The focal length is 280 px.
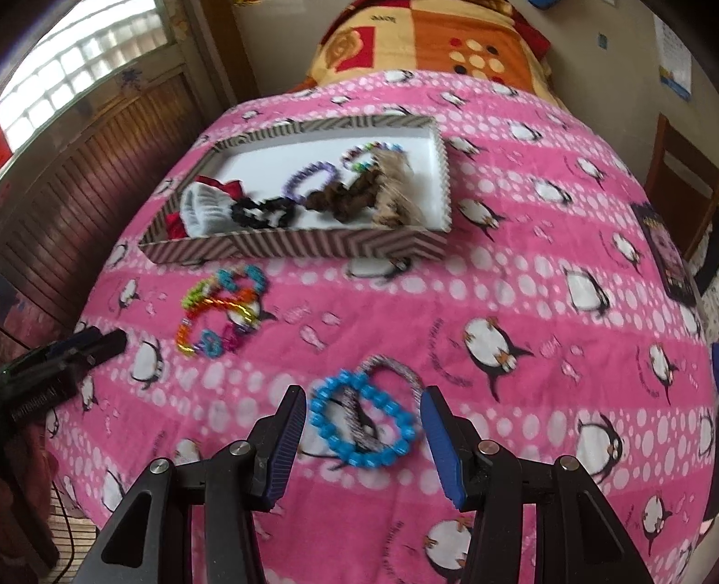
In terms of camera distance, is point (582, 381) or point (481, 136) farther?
point (481, 136)

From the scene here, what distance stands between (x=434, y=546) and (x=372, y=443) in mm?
79

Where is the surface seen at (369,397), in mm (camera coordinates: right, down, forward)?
(6, 65, 165)

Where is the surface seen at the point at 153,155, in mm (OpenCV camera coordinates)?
(-473, -335, 476)

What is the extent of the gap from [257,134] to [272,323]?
0.312 metres

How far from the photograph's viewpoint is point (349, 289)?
21.9 cm

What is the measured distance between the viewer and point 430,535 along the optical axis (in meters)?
0.117

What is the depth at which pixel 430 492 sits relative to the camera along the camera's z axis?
0.133m

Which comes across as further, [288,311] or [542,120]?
[542,120]

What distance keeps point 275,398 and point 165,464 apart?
0.124m

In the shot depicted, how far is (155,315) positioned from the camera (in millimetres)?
236

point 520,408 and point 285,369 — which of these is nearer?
point 520,408

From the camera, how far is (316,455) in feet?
0.506

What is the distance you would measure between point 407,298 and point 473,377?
75mm

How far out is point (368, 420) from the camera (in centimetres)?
16.4

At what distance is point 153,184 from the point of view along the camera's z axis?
0.503 metres

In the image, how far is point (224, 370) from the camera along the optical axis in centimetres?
19.4
